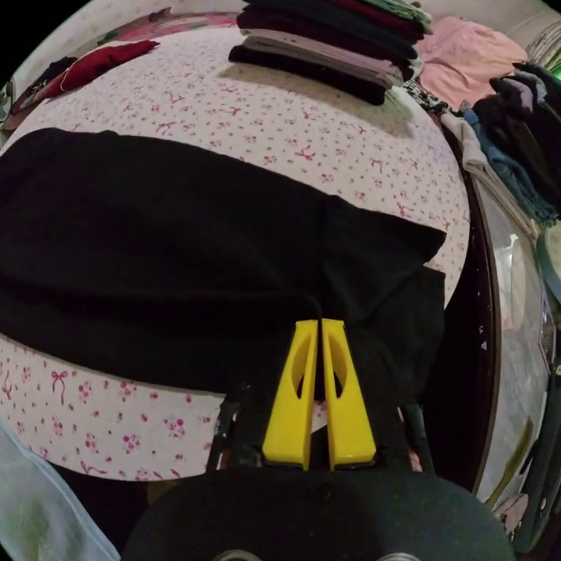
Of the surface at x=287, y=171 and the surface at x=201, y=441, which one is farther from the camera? The surface at x=287, y=171, by depth.
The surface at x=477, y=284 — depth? Close to 31.2cm.
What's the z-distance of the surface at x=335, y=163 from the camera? Its depth is about 30.5cm.
